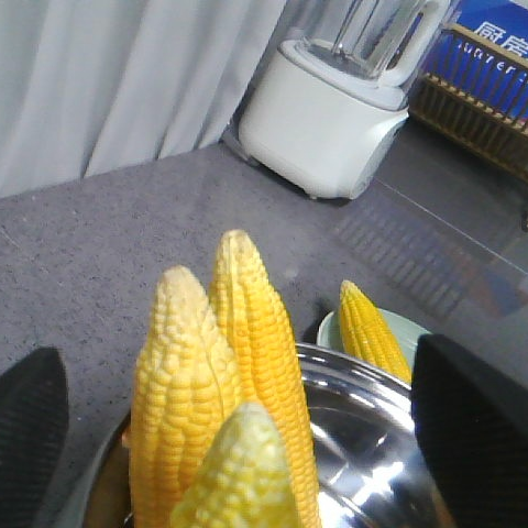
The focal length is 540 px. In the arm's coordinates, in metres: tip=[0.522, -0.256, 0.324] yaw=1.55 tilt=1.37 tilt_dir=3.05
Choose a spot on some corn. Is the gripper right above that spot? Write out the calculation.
Corn: at (240, 488)
Spot straight below the gripper: (196, 447)
Error right in the picture ≈ 0.011 m
Error up in the picture ≈ -0.009 m
Picture right, in the arm's axes = (cos(yaw), sin(yaw)) = (cos(1.55), sin(1.55)) = (0.021, 1.000)
Picture up, in the arm's axes = (-sin(yaw), cos(yaw)) = (-1.000, 0.021)
Move = error right × picture right + error up × picture up = 0.011 × (0.021, 1.000) + (-0.009) × (-1.000, 0.021) = (0.009, 0.011) m
Goal = tip + move = (0.522, -0.256) + (0.009, 0.011) = (0.531, -0.245) m
Length of the move = √(0.009² + 0.011²) = 0.014 m
Lined up (within 0.02 m)? 0.014 < 0.02, so yes
